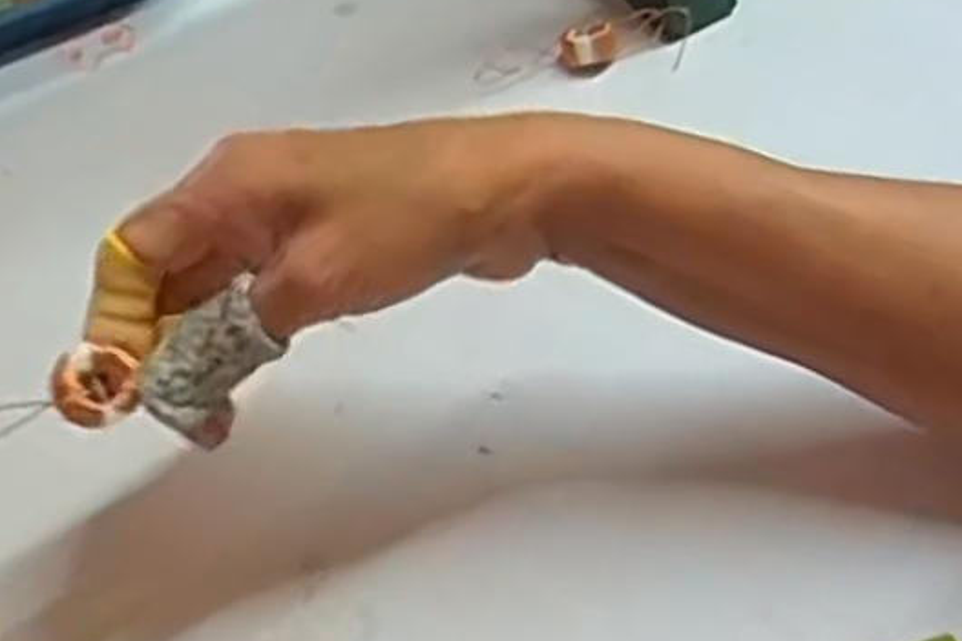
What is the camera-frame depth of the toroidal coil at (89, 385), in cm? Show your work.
Edge pixels: (49, 385), (138, 385)
True span parallel to the image plane: about 2.4 cm
Apparent span = 138 - 49 = 89 px
Focal length: about 1290 px
Distance from the camera = focal length * true span / apparent span = 1290 * 2.4 / 89 = 34.8 cm
